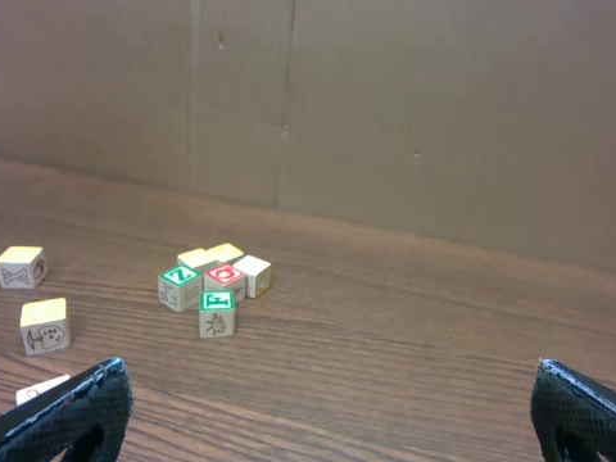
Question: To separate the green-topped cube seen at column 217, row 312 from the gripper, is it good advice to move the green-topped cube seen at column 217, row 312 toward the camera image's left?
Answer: Yes

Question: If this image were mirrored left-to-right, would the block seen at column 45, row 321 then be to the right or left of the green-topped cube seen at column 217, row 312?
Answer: Right

